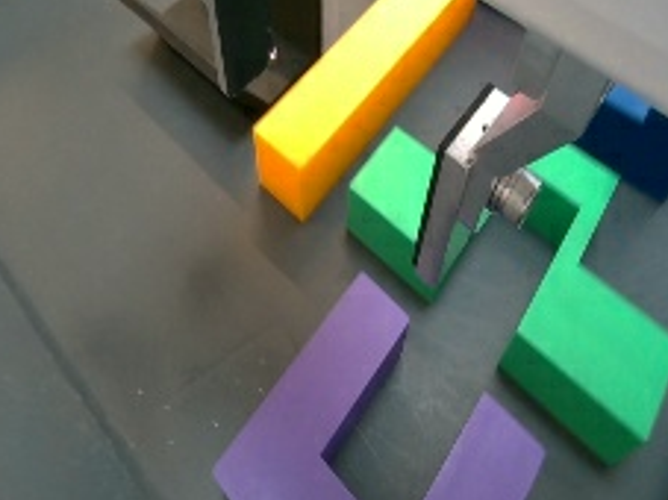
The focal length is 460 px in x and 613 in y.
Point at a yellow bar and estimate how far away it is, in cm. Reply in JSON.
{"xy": [307, 142], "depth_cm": 25.7}
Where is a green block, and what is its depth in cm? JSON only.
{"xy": [386, 198], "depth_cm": 24.8}
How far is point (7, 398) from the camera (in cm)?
21.0
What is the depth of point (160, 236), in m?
0.279
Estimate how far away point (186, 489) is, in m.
0.216
